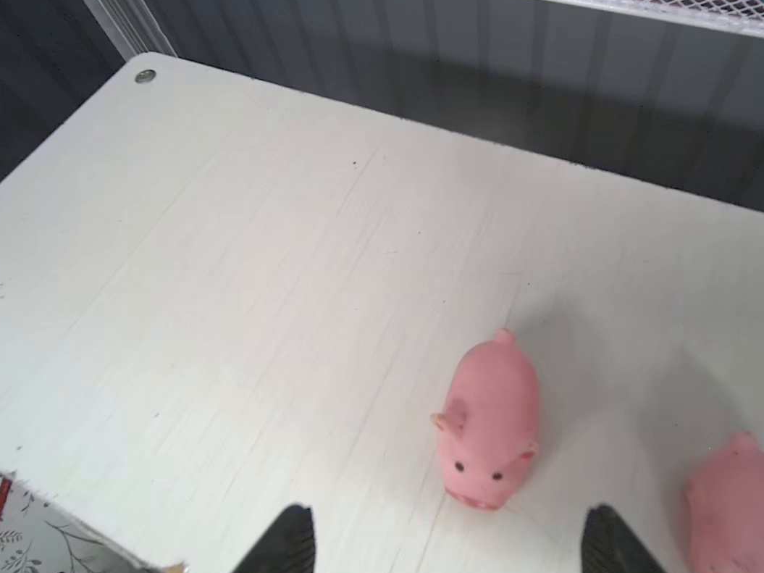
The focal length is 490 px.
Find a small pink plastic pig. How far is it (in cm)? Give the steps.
Position in the image: (487, 422)
Opposite edges: (431, 416), (538, 421)
Span in the image = sqrt((538 - 431)^2 + (421 - 416)^2) = 107 px
Real span ≈ 3.2 cm
Depth = focal length * real span / span in the image = 490 * 3.2 / 107 = 14.7 cm
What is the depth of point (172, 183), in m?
0.239
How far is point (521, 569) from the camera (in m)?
0.147
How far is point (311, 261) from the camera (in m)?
0.210
